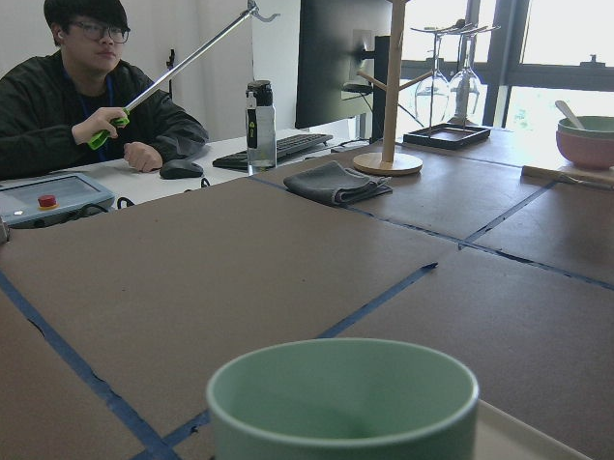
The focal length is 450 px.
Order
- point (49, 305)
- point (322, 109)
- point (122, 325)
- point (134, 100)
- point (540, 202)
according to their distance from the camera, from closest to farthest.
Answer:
1. point (122, 325)
2. point (49, 305)
3. point (540, 202)
4. point (322, 109)
5. point (134, 100)

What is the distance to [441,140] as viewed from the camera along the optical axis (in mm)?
1009

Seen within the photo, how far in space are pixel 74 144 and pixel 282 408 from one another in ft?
3.60

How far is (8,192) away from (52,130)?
21.9 cm

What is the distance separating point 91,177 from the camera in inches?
43.31

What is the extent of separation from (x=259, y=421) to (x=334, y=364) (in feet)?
0.12

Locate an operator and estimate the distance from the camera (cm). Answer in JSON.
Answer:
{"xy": [84, 84], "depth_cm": 115.8}

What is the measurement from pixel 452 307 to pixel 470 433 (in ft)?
0.86

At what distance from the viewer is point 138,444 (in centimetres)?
26.2

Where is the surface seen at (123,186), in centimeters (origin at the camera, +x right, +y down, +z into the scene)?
(-42.0, -9.8, 102.9)

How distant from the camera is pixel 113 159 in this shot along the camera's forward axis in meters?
1.25

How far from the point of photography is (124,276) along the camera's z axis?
0.46 m

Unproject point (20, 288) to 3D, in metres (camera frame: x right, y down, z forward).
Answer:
(-0.276, 0.056, 0.433)

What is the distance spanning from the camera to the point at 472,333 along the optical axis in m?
0.36

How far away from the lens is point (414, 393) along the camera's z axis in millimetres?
171

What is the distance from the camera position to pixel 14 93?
1.06 m

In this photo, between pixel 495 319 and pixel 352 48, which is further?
pixel 352 48

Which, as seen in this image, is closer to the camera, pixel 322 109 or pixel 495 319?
pixel 495 319
